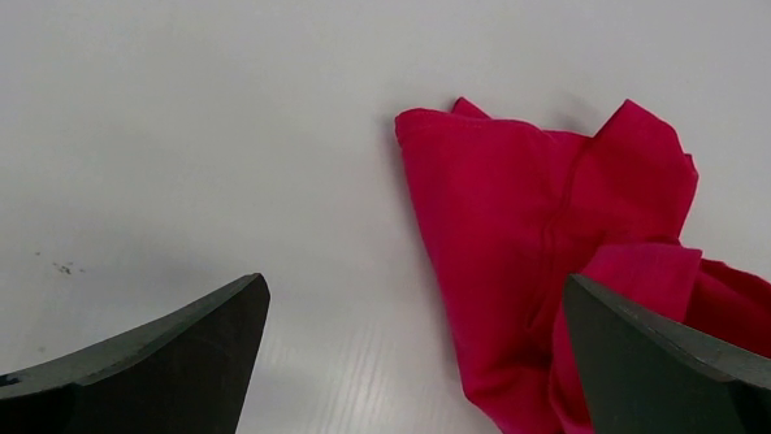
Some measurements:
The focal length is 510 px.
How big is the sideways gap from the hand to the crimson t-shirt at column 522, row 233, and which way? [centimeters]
right by 5.6
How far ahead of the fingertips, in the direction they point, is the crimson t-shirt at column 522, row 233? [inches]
3.4
